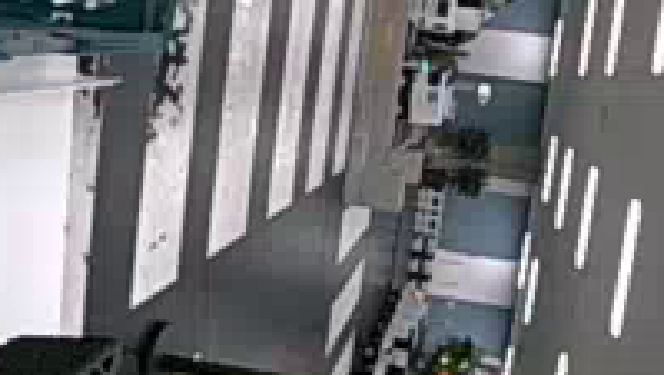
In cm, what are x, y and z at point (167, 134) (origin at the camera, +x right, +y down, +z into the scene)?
(-61.3, -20.7, 277.6)

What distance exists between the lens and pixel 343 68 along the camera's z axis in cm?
582.0

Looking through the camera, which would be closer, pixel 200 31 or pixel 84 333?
pixel 84 333

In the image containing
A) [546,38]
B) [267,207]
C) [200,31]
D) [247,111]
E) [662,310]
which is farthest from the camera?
[546,38]

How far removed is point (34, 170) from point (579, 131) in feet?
33.16

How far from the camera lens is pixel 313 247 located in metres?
5.91

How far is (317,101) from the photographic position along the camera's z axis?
16.769ft

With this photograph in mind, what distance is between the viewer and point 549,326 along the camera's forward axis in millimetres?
9847

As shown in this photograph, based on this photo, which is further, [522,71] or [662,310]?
[522,71]

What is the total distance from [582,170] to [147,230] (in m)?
7.56

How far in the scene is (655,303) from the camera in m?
5.31

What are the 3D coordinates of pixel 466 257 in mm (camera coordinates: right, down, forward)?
(2692, 1365, 14272)

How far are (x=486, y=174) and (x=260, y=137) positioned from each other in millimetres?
10674

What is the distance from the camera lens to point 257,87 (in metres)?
3.72

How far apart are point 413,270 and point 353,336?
5.51 meters

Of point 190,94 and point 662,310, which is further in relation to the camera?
point 662,310

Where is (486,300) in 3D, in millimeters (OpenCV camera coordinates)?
(3066, 2207, 14197)

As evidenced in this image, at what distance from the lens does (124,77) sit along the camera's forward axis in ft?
7.80

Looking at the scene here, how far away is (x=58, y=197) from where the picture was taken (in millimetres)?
724

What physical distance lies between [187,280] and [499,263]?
1158.8cm

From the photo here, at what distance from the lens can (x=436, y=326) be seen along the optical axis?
570.30 inches

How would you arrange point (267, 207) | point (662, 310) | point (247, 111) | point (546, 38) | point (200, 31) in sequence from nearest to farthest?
point (200, 31) < point (247, 111) < point (267, 207) < point (662, 310) < point (546, 38)

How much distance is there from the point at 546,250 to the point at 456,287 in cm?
318.1
